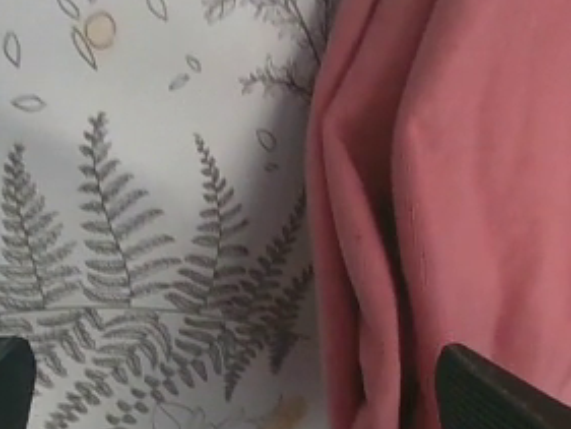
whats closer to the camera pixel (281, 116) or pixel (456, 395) Should be pixel (456, 395).
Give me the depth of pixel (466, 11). Depth: 0.188 m.
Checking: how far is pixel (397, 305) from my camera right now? Around 0.197 m.
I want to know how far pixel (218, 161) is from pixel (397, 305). That's roughly 0.058 m.
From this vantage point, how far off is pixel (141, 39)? Maybe 0.175 m.
